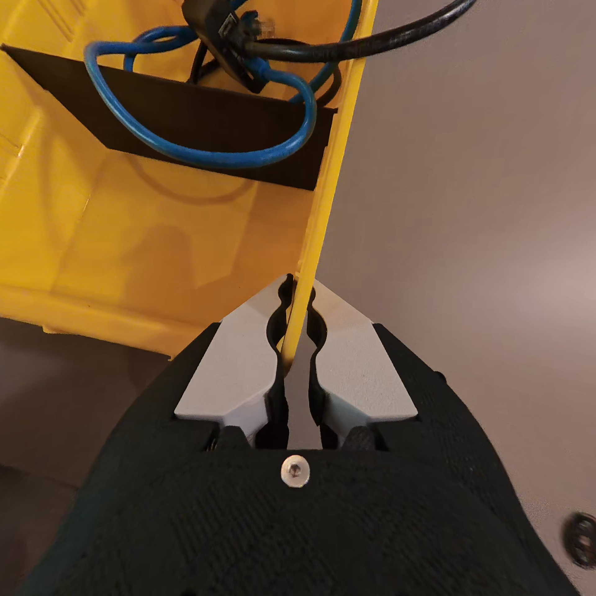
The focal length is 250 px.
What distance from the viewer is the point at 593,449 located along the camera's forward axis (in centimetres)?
19.1

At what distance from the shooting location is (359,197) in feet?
0.727

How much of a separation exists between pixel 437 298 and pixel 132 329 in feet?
0.722

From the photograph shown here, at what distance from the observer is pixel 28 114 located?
0.504ft

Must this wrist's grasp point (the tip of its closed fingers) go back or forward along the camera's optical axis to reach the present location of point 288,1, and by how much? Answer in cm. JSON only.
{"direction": "forward", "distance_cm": 4.4}

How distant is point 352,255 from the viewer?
0.212 meters

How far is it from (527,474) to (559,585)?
21.4cm

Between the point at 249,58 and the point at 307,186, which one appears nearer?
the point at 249,58

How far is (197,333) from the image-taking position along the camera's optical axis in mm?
144

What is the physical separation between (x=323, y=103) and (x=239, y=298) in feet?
0.536

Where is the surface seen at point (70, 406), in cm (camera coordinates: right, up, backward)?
(-16.6, -7.9, -18.3)

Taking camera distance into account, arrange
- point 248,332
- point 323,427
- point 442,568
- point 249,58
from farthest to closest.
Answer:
point 323,427
point 249,58
point 248,332
point 442,568

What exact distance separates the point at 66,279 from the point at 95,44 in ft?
0.484

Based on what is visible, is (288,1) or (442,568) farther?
(288,1)

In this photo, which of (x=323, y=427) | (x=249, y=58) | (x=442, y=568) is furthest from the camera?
(x=323, y=427)

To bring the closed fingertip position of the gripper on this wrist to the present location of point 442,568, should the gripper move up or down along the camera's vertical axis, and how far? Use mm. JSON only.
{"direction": "down", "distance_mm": 55}

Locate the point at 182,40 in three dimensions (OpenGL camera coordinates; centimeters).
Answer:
(-8.0, 17.8, -17.2)

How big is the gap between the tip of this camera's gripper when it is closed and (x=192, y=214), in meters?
0.109

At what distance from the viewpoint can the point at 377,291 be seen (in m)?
0.207

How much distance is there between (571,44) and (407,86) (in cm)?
18.8

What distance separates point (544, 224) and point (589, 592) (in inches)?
10.84

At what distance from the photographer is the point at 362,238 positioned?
0.215 metres

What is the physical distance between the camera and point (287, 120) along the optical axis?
0.142 metres

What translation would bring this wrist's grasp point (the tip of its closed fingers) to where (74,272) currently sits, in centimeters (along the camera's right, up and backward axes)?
(-16.8, 0.6, -3.5)

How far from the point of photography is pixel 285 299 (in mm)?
117

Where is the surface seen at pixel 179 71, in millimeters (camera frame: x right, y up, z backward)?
(-103, 197, -218)

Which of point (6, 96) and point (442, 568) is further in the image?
point (6, 96)
